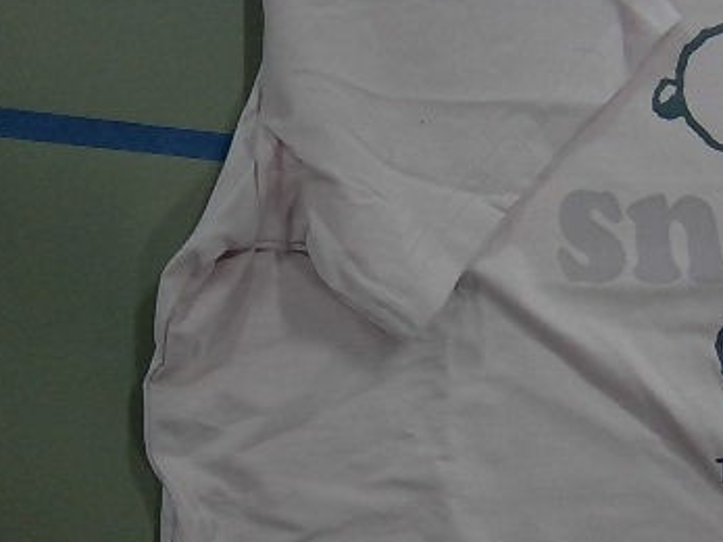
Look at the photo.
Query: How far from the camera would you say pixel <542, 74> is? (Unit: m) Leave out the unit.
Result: 0.361
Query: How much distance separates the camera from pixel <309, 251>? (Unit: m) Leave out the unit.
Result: 0.327
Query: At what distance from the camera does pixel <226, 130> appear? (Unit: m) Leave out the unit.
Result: 0.337
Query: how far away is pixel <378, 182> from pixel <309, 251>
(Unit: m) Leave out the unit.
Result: 0.034
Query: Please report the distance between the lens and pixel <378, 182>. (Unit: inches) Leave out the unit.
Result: 13.1
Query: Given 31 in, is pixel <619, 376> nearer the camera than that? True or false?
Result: true
